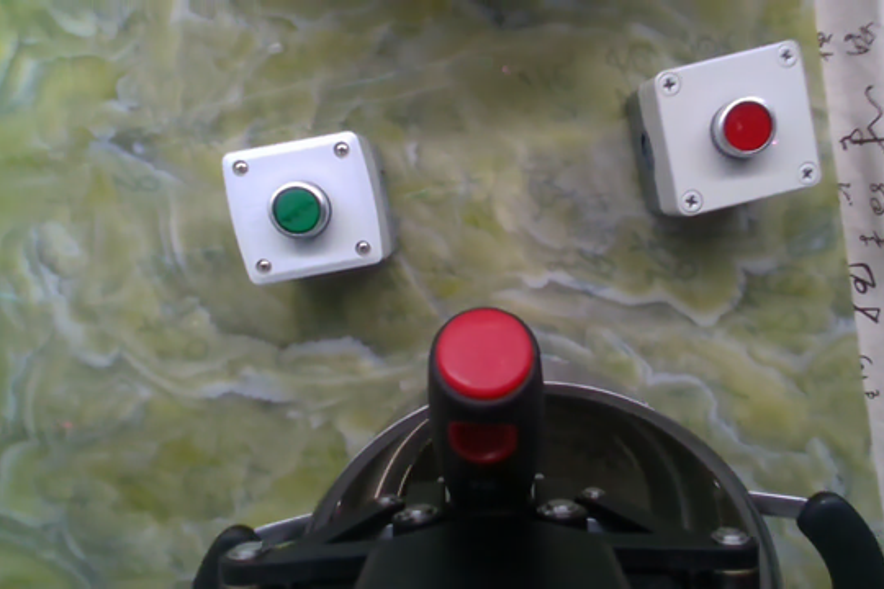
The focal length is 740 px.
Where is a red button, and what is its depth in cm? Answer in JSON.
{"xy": [744, 120], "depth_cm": 36.1}
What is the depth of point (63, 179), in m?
0.448
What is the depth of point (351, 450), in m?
0.477
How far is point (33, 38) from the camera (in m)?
0.437
